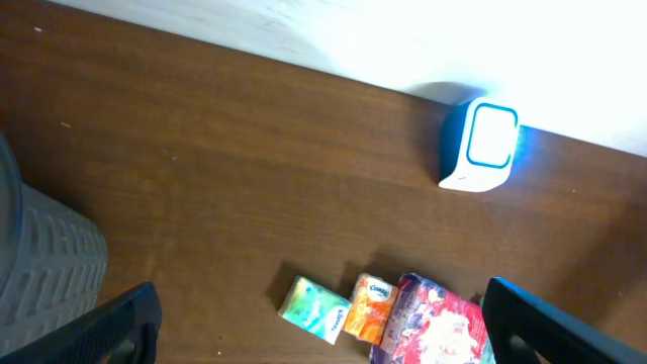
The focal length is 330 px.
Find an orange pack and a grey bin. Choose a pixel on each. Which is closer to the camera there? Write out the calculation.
Orange pack: at (374, 293), depth ~ 42.2 cm
Grey bin: at (53, 242), depth ~ 21.8 cm
Comparison: 21.8 < 42.2
Closer: grey bin
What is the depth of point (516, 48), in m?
0.397
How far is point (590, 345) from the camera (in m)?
0.060
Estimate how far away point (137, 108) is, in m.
0.415
